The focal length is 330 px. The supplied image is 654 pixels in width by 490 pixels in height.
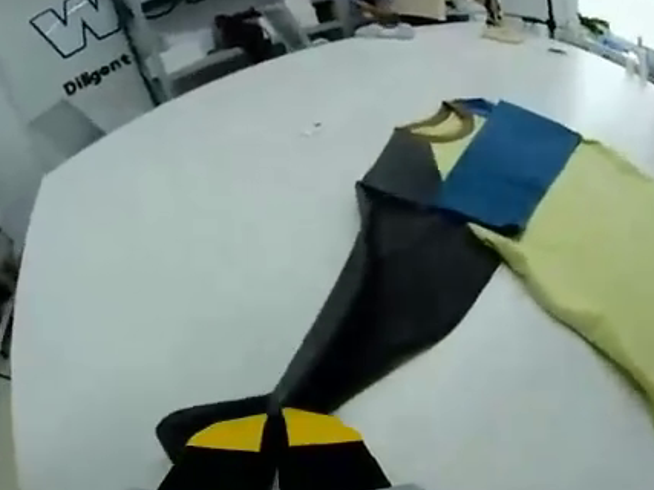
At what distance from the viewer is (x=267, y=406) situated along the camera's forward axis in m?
0.16

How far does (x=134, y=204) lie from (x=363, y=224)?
12.01 inches

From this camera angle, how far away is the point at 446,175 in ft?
1.00

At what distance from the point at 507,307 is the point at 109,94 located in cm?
257.6

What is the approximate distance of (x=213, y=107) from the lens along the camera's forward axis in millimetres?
614

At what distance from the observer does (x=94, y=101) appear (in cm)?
172.9

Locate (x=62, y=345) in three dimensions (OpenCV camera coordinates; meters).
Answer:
(-0.242, 0.091, 0.216)

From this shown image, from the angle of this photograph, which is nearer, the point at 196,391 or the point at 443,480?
the point at 443,480

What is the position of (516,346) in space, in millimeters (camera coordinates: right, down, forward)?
(126, 62, 177)

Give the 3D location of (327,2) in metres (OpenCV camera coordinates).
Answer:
(0.101, -2.123, 2.272)

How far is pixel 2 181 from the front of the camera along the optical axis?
4.067 ft

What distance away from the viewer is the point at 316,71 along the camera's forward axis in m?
0.70

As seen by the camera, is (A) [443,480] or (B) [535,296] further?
(B) [535,296]

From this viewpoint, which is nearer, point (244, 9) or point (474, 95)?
point (474, 95)

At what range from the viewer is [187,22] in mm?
1929

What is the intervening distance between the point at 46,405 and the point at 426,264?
331 mm

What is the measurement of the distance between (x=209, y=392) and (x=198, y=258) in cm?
13.2

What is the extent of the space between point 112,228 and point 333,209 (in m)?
0.27

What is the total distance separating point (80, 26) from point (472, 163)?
2.56 meters

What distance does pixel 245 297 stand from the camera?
0.23 meters

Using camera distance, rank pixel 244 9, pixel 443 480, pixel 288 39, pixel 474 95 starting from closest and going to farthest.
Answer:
pixel 443 480 → pixel 474 95 → pixel 288 39 → pixel 244 9

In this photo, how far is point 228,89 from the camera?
2.354ft

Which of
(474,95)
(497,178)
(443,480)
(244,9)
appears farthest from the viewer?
(244,9)
